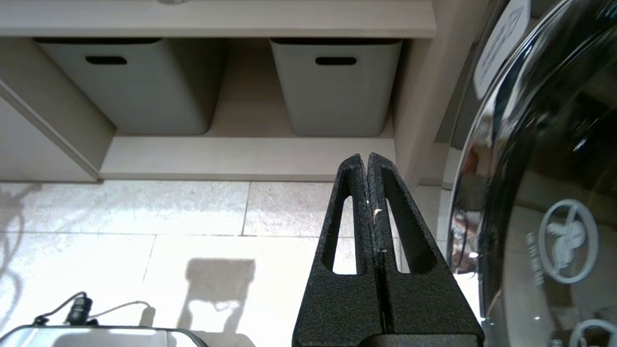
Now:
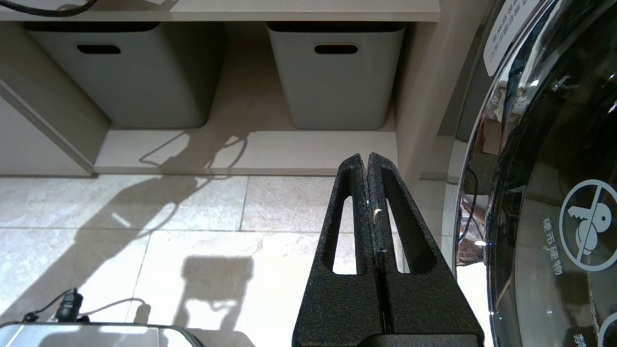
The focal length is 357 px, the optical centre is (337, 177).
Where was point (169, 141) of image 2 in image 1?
[173, 147]
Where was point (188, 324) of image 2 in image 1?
[191, 326]
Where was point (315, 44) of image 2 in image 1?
[316, 56]
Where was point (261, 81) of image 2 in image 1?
[262, 88]
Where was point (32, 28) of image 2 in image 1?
[42, 41]
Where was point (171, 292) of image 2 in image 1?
[175, 294]
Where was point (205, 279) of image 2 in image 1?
[208, 283]
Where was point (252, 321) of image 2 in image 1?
[254, 324]
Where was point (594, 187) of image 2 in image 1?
[569, 207]
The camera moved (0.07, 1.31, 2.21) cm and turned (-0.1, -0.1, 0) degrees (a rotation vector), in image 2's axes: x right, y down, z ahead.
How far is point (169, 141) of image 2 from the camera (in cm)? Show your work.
In image 1: (173, 147)
Lens distortion: small
With the camera's turn undone = (173, 147) rotated by (0.1, 0.1, 0) degrees = (174, 146)
Disparity in x = 174 - 169 = 5 px, too small to triangulate
Depth ≈ 88.2 cm
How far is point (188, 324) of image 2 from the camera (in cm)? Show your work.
In image 1: (191, 326)
Lens distortion: small
With the camera's turn undone = (191, 326) rotated by (0.1, 0.1, 0) degrees = (192, 325)
Disparity in x = 192 - 188 = 4 px, too small to triangulate
Depth ≈ 71.0 cm
